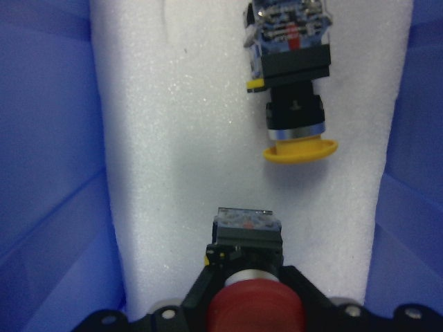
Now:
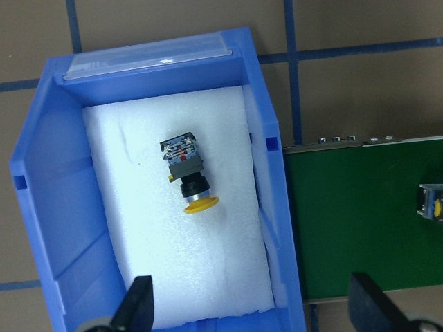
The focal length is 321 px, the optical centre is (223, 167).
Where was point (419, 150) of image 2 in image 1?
out of view
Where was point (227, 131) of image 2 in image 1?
[369, 16]
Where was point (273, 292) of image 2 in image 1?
hidden
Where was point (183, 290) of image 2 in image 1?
hidden
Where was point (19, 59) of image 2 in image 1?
out of view
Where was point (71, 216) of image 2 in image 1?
[36, 129]
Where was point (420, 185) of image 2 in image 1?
out of view
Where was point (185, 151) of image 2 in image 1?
[304, 29]
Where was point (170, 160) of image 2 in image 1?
[267, 42]
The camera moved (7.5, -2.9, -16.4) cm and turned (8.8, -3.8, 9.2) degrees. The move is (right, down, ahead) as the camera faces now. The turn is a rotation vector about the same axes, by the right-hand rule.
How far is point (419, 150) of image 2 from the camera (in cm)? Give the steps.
In image 1: out of view, so can't triangulate
Estimated depth ≈ 30.7 cm
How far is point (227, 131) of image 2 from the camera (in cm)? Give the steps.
In image 1: (369, 16)
Lens distortion: small
Corrected for the turn = (369, 16) rotated by (-8.8, 3.8, -9.2) degrees = (364, 47)
Shift in x = 364 - 227 = 137 px
Pixels from centre = 364 - 223 = 141 px
Depth = (focal length * move right - pixels from centre * move ahead) / shift = (321 * 7.5 - 141 * (-16.4)) / 137 = (2407.5 - (-2312.4)) / 137 = 4719.9 / 137 = 34.5 cm
